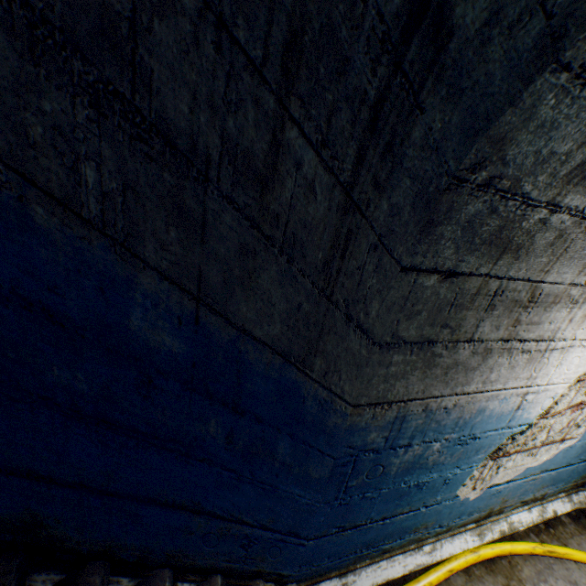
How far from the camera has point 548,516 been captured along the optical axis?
2746 millimetres

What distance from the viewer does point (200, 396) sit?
3.40 feet

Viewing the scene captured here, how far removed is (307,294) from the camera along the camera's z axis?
101cm

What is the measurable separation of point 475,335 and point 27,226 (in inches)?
67.2

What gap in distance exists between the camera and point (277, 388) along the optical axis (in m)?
1.14

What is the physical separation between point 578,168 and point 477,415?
1.37m

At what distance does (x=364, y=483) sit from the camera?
1.63 meters

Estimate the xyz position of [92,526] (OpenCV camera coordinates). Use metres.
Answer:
(-0.76, 0.88, 1.11)

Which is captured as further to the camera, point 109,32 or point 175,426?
point 175,426

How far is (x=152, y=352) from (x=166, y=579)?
119 centimetres

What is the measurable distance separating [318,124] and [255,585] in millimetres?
2255

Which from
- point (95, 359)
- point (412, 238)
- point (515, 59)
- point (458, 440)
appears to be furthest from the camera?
point (458, 440)

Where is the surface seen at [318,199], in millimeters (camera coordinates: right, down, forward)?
(75, -281, 878)

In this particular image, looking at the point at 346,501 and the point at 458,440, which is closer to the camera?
the point at 346,501

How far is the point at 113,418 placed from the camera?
3.15 feet

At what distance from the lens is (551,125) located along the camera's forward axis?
806 millimetres

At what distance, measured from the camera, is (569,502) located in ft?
9.47

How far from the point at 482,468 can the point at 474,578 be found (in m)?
0.93

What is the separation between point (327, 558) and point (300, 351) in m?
1.64

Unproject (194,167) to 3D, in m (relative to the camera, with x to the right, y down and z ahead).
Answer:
(-0.25, -0.32, 0.75)

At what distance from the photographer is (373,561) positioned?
2031 mm

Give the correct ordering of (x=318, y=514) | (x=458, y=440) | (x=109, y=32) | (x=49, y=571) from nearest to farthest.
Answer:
(x=109, y=32)
(x=49, y=571)
(x=318, y=514)
(x=458, y=440)

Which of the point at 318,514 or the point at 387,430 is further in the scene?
the point at 318,514
